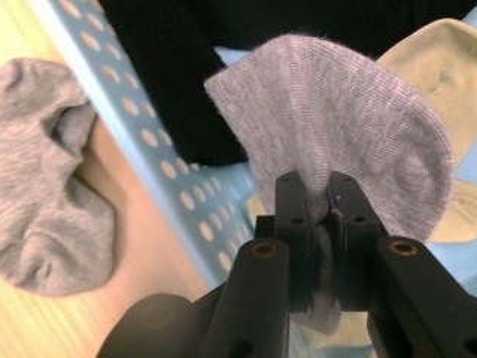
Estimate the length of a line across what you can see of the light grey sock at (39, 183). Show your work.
Physical size ≈ 14.6 cm
Endpoints: (16, 58), (60, 294)
Size in pixels = √((60 − 16)² + (294 − 58)²) = 240 px
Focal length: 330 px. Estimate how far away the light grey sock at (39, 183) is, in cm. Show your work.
Distance from the camera = focal length × physical size ÷ size in pixels = 330 × 14.6 ÷ 240 = 20.1 cm
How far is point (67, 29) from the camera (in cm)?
11.8
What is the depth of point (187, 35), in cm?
17.5
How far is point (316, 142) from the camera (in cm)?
10.6
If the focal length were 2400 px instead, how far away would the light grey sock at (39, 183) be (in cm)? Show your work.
Distance from the camera = focal length × physical size ÷ size in pixels = 2400 × 14.6 ÷ 240 = 146.0 cm
